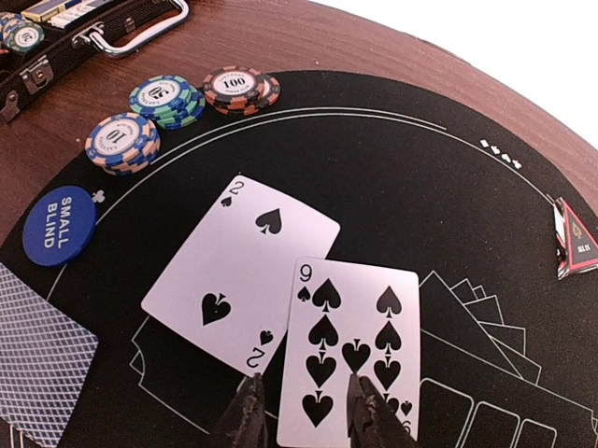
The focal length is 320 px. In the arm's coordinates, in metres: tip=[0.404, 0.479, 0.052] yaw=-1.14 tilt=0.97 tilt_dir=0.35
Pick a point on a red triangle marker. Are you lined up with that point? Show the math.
Red triangle marker: pixel (577, 247)
Where the gripper would land if lowered vertically: (300, 392)
Offset right in the picture: about 0.196 m
Offset up in the picture: about 0.068 m
Picture right, in the arm's axes = (cos(yaw), sin(yaw)) = (cos(-1.14), sin(-1.14)) = (0.418, -0.909)
Picture up, in the arm's axes = (-sin(yaw), cos(yaw)) = (0.909, 0.418)
Move = offset right * picture right + offset up * picture up = 0.196 * (0.418, -0.909) + 0.068 * (0.909, 0.418) = (0.144, -0.150) m
New position = tip + move = (0.404, 0.479) + (0.144, -0.150) = (0.548, 0.329) m
Distance to move = sqrt(0.144^2 + (-0.150)^2) = 0.208 m
Lined up (within 0.02 m)? 0.208 >= 0.02, so no
